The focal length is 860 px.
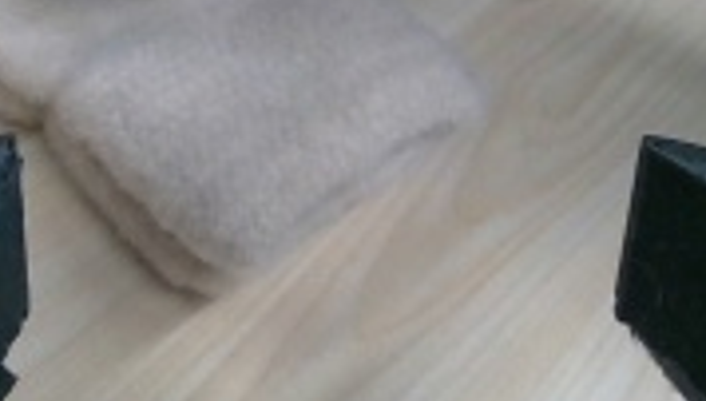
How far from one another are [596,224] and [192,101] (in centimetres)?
10.7

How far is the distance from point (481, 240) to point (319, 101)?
53 mm

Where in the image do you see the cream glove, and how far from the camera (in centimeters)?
(164, 57), 17.2 centimeters

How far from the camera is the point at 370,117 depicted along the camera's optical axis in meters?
0.183

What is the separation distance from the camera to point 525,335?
0.192 metres

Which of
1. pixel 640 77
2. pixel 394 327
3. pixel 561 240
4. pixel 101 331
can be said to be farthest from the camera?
pixel 640 77

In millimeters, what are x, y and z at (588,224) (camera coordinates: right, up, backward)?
(56, -5, -219)

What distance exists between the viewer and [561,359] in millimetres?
192

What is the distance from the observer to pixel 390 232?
19.7 cm

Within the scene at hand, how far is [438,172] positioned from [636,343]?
0.058 m

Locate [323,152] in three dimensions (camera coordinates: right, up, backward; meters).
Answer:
(-0.006, 0.010, -0.174)

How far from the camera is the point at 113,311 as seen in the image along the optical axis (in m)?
0.163

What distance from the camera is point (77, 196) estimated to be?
0.574ft

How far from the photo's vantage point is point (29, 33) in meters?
0.167

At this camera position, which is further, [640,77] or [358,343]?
[640,77]

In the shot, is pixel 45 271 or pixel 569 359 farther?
pixel 569 359

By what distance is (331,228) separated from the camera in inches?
7.56

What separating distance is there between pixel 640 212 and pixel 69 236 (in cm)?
11.2
